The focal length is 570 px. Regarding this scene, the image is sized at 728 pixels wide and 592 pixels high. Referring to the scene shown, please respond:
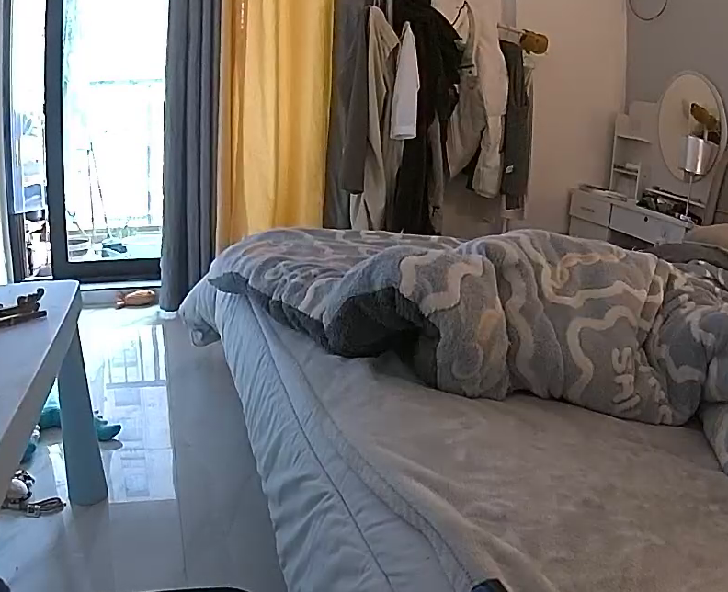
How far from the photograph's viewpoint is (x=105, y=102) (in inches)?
86.91

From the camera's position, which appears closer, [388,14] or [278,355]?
[278,355]

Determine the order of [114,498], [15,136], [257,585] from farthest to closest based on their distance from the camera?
[15,136] > [114,498] > [257,585]

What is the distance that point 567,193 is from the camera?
277.8 centimetres

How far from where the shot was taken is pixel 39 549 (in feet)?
2.735

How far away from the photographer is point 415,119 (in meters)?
2.023

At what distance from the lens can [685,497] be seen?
1.628 ft

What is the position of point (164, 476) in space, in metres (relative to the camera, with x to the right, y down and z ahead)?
(-0.428, 0.388, 1.125)

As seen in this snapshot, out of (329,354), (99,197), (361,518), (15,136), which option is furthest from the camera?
(99,197)

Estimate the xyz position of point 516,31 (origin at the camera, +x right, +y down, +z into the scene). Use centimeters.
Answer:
(74.4, -122.8, 234.7)

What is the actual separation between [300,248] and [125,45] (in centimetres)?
166.6

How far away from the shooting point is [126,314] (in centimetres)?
214.7

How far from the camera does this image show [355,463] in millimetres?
518

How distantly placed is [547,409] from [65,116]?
2295mm

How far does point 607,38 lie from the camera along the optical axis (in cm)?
265.1

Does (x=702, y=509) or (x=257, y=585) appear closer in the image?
(x=702, y=509)

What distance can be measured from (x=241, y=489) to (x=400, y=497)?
2.540ft

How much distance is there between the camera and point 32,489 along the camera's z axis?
39.24 inches

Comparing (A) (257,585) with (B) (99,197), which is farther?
(B) (99,197)

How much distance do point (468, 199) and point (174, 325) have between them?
1.397m

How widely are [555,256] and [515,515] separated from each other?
0.453 metres

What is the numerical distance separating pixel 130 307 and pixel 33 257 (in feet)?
1.887

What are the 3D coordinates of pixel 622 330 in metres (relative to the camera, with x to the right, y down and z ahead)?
(0.352, 0.028, 0.711)
